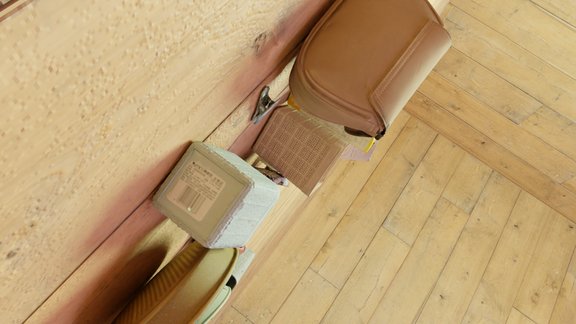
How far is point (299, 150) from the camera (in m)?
0.573
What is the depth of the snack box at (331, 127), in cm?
62.2
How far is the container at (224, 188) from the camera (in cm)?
43.9
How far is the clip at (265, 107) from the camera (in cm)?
50.6
